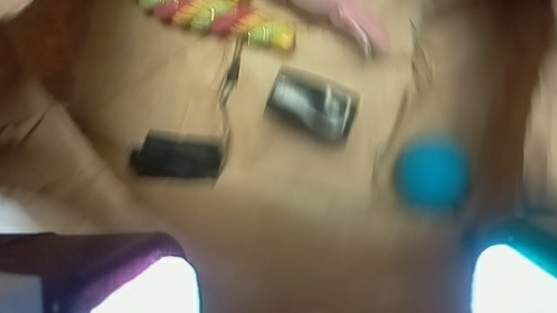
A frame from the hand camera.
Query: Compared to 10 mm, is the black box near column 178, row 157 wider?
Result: Yes.
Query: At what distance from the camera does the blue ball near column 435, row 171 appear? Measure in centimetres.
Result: About 18.8 cm.
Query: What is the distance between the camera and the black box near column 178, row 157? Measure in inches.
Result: About 8.6 in.
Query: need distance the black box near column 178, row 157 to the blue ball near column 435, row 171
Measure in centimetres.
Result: About 14.7 cm.
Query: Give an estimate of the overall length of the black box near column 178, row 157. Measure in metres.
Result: About 0.054 m.
